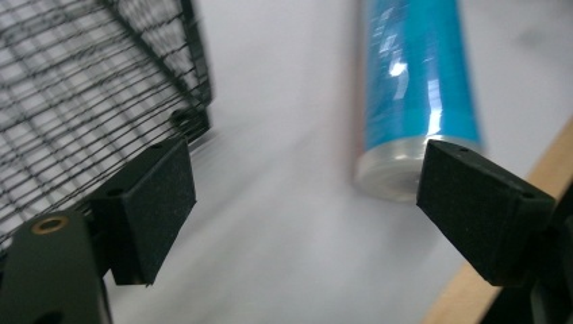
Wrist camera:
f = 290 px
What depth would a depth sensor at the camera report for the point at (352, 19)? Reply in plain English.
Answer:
Maybe 228mm.
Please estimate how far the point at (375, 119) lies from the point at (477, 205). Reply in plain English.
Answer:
Estimated: 80mm.
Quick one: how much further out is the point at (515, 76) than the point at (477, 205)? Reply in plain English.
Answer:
Depth difference is 154mm.
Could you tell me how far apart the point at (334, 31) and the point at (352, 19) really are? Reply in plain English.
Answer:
Best guess: 22mm.
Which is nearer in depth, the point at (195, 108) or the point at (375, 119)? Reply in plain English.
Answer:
Going with the point at (375, 119).
